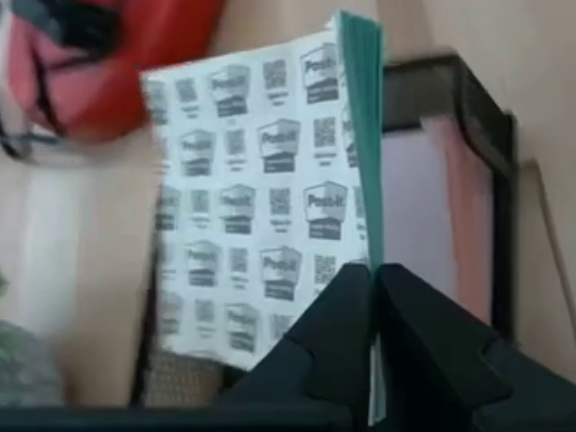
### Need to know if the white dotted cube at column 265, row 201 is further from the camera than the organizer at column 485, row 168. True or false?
false

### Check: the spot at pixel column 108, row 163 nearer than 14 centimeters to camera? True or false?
false

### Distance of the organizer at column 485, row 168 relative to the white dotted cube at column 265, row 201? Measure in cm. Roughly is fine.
8 centimeters

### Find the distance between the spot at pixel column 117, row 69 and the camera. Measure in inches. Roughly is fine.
11 inches

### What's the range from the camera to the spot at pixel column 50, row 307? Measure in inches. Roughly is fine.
13 inches

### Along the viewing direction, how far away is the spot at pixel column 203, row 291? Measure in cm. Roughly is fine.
15 centimeters

